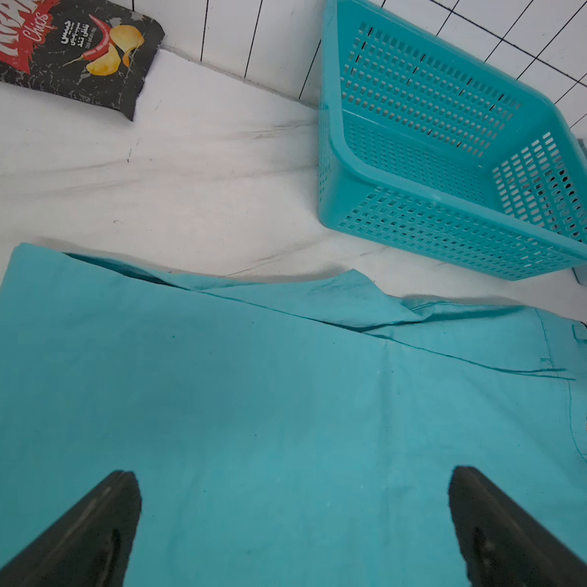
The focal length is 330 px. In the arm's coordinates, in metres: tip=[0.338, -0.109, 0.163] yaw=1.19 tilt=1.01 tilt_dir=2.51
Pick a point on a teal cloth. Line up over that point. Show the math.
Teal cloth: at (292, 408)
Spot straight below the gripper: (197, 480)
Offset right in the picture ≈ 0.064 m
Offset up in the picture ≈ 0.045 m
Picture right, in the arm's axes = (cos(yaw), sin(yaw)) = (cos(1.19), sin(1.19)) = (0.372, 0.928)
Picture up, in the arm's axes = (-sin(yaw), cos(yaw)) = (-0.928, 0.372)
Move = offset right · picture right + offset up · picture up = 0.064 · (0.372, 0.928) + 0.045 · (-0.928, 0.372) = (-0.018, 0.076) m
New position = tip + move = (0.338, -0.109) + (-0.018, 0.076) = (0.320, -0.033) m
Length of the move = √((-0.018)² + 0.076²) = 0.078 m
Lined up before the move (within 0.02 m)? 0.078 ≥ 0.02, so no
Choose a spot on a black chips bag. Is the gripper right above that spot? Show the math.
Black chips bag: at (78, 50)
Spot straight below the gripper: (197, 480)
Offset right in the picture ≈ -0.153 m
Offset up in the picture ≈ 0.343 m
Picture right, in the arm's axes = (cos(yaw), sin(yaw)) = (cos(1.19), sin(1.19)) = (0.372, 0.928)
Picture up, in the arm's axes = (-sin(yaw), cos(yaw)) = (-0.928, 0.372)
Move = offset right · picture right + offset up · picture up = -0.153 · (0.372, 0.928) + 0.343 · (-0.928, 0.372) = (-0.375, -0.014) m
New position = tip + move = (0.338, -0.109) + (-0.375, -0.014) = (-0.037, -0.123) m
Length of the move = √((-0.375)² + (-0.014)²) = 0.375 m
Lined up (within 0.02 m)? 0.375 ≥ 0.02, so no
